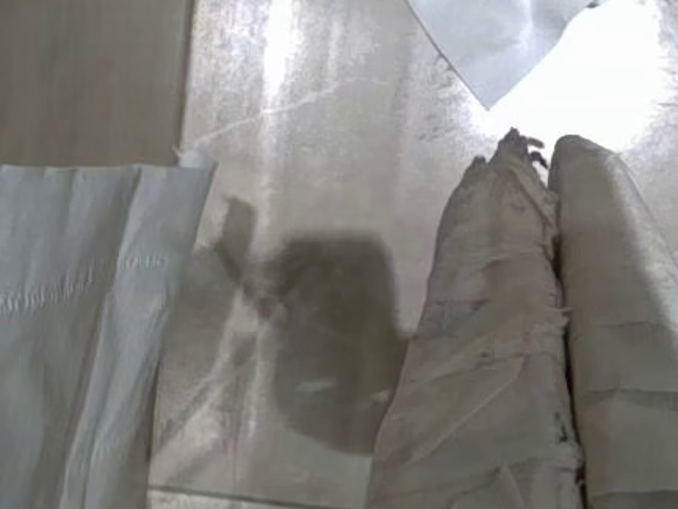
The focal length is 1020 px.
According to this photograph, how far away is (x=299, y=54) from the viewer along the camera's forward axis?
23.18 inches

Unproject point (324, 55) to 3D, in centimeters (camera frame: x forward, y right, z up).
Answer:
(58.7, -0.6, 11.5)

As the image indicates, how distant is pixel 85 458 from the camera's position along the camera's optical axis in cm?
24.3

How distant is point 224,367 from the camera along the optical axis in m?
0.603

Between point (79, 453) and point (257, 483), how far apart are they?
1.246ft

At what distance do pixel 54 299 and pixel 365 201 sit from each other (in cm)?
39.4

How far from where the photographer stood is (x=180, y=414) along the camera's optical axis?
60.7 cm

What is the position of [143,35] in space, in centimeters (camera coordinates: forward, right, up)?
(52.1, -9.7, 11.1)

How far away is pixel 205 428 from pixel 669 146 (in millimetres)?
316

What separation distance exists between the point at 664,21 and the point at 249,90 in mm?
243

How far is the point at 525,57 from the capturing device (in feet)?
1.870

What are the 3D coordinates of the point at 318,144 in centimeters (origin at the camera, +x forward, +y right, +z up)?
(59.1, -1.0, 6.3)

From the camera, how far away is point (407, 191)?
0.587 metres

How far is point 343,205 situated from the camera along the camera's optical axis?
0.591 metres

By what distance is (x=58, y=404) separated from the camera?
0.218 meters

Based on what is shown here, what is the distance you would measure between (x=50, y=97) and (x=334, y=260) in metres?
0.214

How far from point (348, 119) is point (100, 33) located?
6.54 inches

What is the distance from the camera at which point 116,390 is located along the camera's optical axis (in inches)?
10.13
